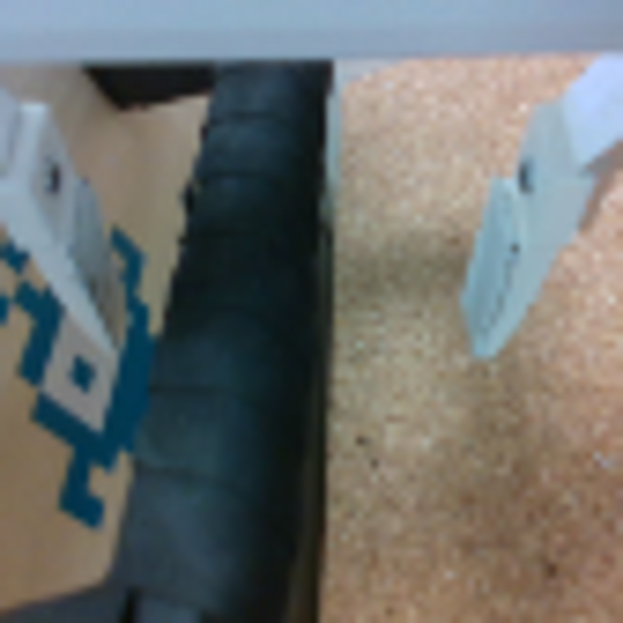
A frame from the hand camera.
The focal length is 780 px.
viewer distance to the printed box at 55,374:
8in
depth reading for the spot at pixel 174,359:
6in
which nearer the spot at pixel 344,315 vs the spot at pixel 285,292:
the spot at pixel 285,292
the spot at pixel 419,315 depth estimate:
13in
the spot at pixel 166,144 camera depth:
11in
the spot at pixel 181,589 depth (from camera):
5in
